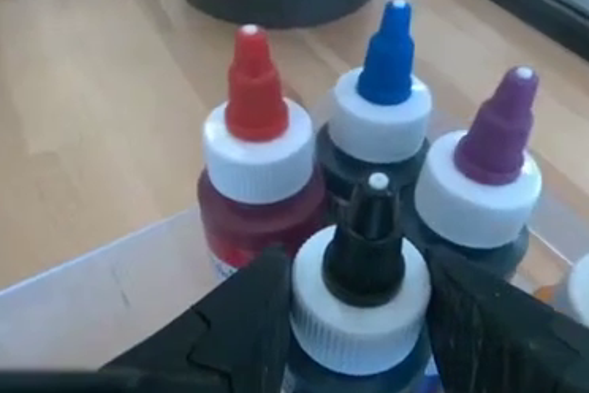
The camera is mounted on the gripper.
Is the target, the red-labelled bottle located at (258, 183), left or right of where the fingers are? left
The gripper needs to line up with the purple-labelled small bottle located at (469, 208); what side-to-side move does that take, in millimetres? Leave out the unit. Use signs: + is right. +25
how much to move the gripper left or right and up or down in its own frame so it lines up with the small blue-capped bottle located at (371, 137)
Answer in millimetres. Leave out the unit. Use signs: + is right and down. (+5, -21)
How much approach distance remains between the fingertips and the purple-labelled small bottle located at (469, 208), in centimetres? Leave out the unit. 1.2
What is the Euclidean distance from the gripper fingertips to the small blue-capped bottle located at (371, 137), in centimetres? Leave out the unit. 4.3
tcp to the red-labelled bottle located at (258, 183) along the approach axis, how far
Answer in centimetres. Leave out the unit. 2.3
